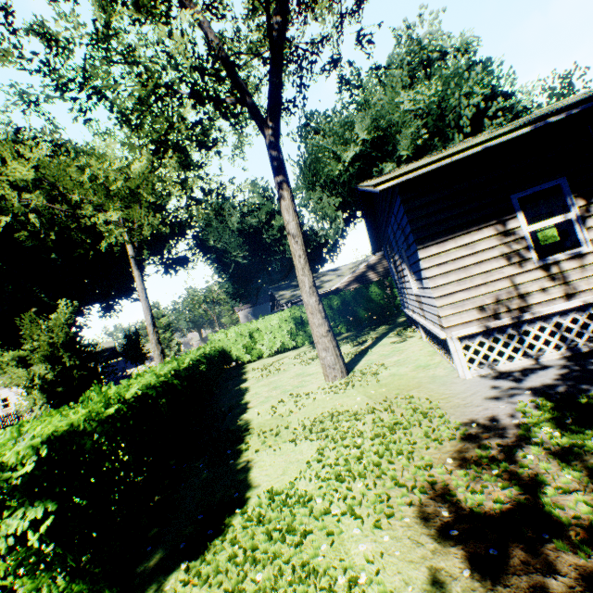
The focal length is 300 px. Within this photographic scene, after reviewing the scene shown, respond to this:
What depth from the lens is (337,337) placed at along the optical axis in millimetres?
20781

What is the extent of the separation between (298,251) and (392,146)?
834 inches

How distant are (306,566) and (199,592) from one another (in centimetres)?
123

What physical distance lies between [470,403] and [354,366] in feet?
18.7

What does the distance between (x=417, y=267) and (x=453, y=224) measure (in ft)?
4.44

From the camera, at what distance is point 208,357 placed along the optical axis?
14477 mm

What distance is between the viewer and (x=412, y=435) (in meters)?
5.02

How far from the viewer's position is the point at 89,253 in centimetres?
3316

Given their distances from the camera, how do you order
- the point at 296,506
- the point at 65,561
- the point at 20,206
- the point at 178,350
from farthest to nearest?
1. the point at 178,350
2. the point at 20,206
3. the point at 296,506
4. the point at 65,561

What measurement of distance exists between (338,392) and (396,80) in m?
32.1

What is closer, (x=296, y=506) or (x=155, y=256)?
(x=296, y=506)

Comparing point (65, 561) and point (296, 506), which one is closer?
point (65, 561)

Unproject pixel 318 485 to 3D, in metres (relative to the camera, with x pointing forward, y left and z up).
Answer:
(4.43, -0.33, -2.83)

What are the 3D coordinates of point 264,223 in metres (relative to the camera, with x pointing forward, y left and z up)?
(51.41, 5.54, 12.61)

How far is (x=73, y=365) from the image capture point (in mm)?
9977

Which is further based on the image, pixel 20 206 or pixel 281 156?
pixel 20 206

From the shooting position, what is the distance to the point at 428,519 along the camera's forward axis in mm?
3215

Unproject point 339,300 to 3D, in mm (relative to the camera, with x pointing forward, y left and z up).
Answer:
(20938, -3042, -294)

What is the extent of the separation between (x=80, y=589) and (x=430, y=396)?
608 centimetres

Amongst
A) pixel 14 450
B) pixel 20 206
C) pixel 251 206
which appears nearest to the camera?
pixel 14 450

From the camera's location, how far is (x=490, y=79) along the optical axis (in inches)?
906

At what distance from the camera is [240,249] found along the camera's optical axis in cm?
4712

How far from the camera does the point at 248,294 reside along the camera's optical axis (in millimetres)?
59094
